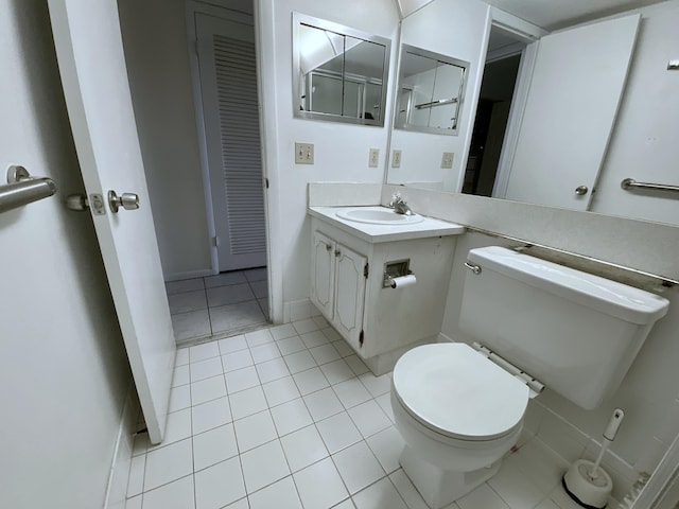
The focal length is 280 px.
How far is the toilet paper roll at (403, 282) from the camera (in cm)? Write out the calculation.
Edge pixels: (390, 285), (416, 278)
Physical span ≈ 11.6 cm
Apparent span = √((416 − 390)² + (285 − 278)²) = 27 px
Distance from the camera = focal length × physical span / apparent span = 280 × 11.6 / 27 = 120.3 cm
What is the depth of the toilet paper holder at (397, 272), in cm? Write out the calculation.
Edge pixels: (383, 276), (415, 276)
Physical span ≈ 14.8 cm
Apparent span = 415 − 383 = 32 px
Distance from the camera = focal length × physical span / apparent span = 280 × 14.8 / 32 = 129.5 cm
